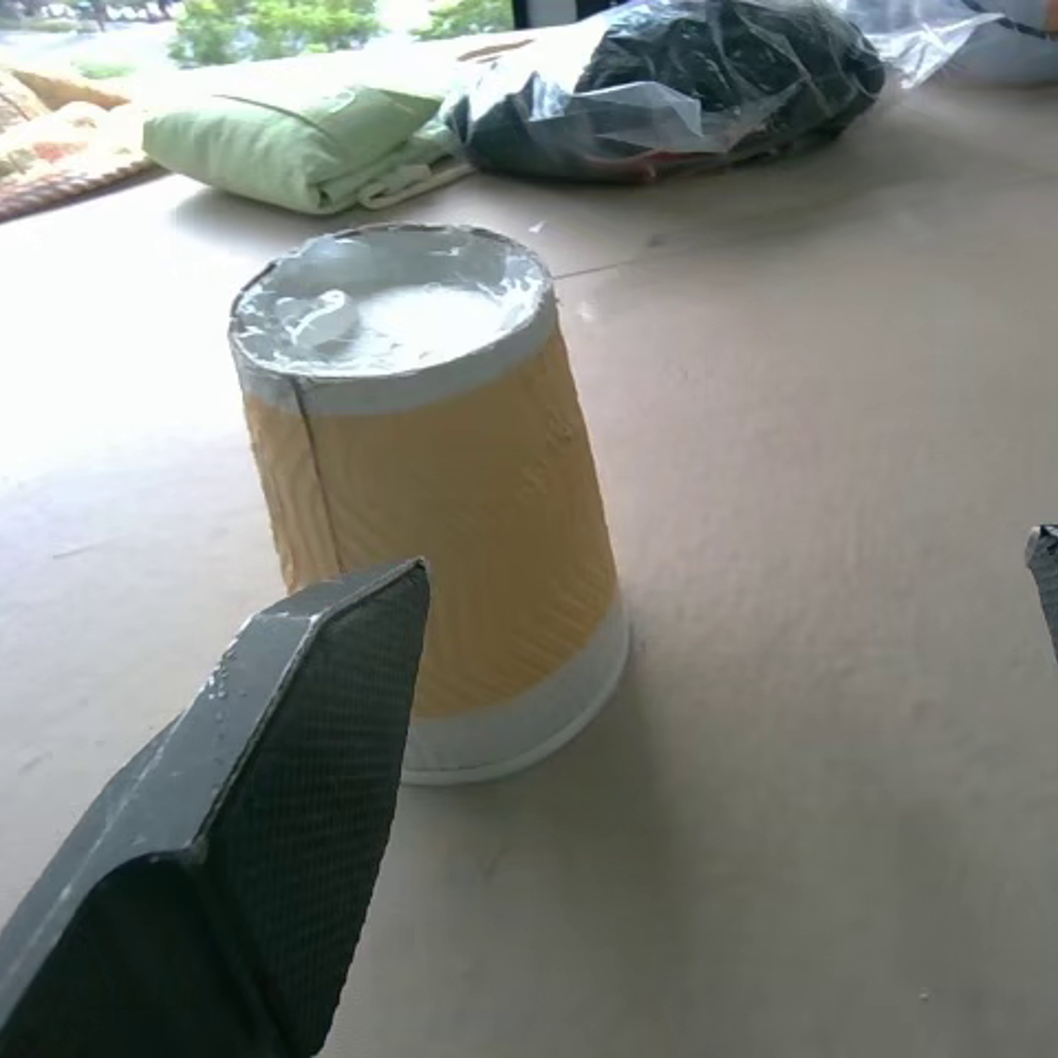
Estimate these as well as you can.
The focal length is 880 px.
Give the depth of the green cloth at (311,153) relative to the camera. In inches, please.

13.7 in

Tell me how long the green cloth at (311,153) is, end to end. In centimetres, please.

12.7 cm

